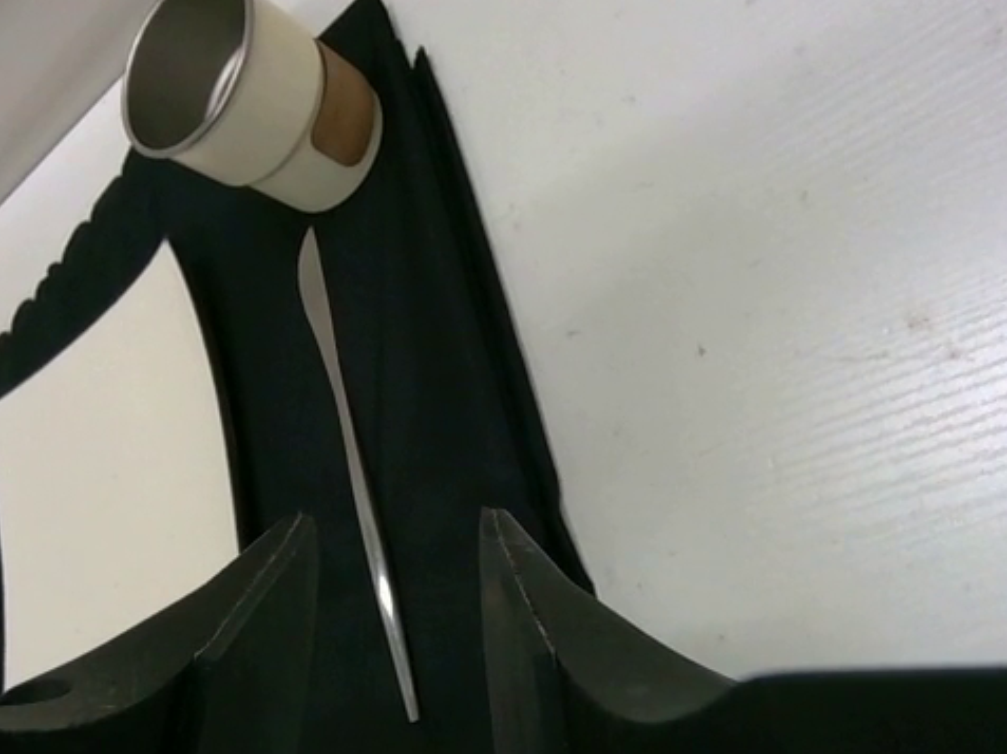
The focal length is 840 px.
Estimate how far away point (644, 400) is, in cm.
27.1
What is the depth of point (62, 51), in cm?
52.2
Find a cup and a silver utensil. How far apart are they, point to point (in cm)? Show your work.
Cup: pixel (237, 87), depth: about 29.0 cm
Silver utensil: pixel (359, 482), depth: about 33.3 cm
Offset in the image plane: about 14.6 cm
Depth offset = 33.3 - 29.0 = 4.3 cm
Straight-line distance = sqrt(offset in the image plane^2 + depth offset^2) = sqrt(14.6^2 + 4.3^2) = 15.2 cm
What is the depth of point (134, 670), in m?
0.080
